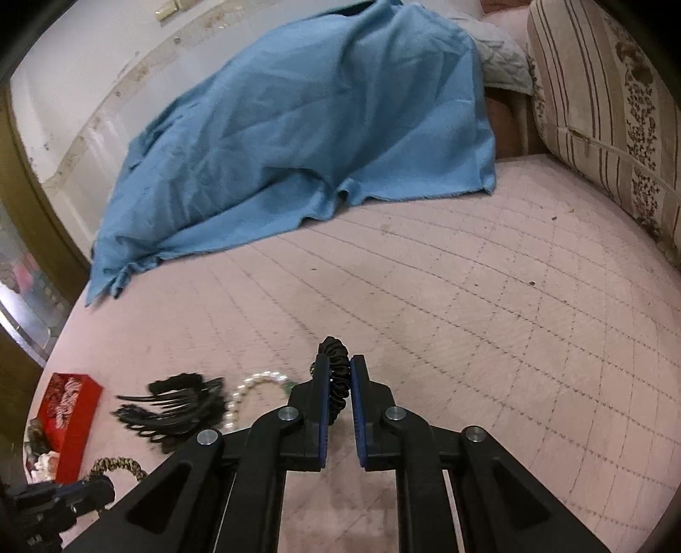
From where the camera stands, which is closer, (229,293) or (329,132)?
(229,293)

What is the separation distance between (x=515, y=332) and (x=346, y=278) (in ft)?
0.522

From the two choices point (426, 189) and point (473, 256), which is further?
point (426, 189)

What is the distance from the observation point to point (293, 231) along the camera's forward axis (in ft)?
1.155

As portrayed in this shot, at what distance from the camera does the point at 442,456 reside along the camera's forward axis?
63mm

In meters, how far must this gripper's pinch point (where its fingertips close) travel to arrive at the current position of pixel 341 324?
0.086

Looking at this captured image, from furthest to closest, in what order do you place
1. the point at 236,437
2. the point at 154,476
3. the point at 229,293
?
1. the point at 229,293
2. the point at 236,437
3. the point at 154,476

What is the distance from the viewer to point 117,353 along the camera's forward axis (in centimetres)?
29.5

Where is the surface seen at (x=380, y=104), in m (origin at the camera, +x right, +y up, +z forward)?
(0.065, 0.276, 0.304)

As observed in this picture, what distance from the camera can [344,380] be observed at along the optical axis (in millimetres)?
121

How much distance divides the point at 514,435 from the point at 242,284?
304mm

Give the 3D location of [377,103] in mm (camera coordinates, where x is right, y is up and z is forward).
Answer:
(60, 277, 302)

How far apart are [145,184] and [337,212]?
1.469ft

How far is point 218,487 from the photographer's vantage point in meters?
0.055

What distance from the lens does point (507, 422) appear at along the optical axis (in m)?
0.117

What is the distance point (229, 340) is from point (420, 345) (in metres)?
0.179

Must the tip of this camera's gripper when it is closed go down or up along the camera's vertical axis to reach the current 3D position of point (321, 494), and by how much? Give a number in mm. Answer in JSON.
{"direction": "down", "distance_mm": 85}

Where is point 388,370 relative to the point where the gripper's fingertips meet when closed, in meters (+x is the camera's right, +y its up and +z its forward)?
(0.035, -0.016, 0.044)

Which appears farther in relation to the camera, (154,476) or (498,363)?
(498,363)

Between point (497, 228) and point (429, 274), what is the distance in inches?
4.01

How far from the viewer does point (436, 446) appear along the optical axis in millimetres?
67

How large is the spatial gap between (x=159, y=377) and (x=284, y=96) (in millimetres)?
402

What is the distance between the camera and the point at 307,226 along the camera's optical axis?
35.0 cm

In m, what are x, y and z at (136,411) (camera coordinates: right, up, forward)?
(-0.162, -0.096, 0.150)

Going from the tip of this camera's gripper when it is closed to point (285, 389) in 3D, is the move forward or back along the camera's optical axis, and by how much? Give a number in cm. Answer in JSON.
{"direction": "forward", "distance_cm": 5.7}

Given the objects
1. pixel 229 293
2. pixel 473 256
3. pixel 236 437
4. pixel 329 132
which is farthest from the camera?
pixel 329 132

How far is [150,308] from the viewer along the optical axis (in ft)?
1.139
